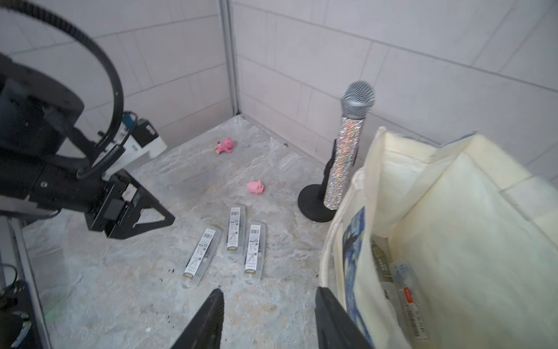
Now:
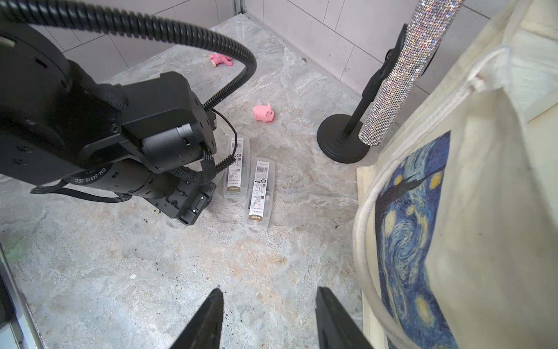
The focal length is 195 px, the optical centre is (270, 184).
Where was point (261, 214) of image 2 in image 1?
[254, 268]
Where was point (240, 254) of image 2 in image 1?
[238, 304]
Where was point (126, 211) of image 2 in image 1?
[146, 272]
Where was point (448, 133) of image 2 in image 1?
[363, 202]
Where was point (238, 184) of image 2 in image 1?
[236, 244]
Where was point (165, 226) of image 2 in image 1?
[176, 283]
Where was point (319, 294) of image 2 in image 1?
on the gripper
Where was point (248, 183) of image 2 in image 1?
[244, 243]
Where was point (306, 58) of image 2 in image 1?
[287, 143]
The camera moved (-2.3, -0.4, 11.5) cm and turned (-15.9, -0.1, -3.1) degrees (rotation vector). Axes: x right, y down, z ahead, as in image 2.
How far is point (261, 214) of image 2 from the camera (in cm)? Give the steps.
Match in image 1: (254, 268)
Lens distortion: small, but non-square pixels can throw off triangulation
Depth by eye ≈ 34.5 cm
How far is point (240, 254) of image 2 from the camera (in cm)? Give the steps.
Match in image 1: (238, 304)
Lens distortion: small, but non-square pixels can throw off triangulation
Depth by eye ≈ 33.5 cm
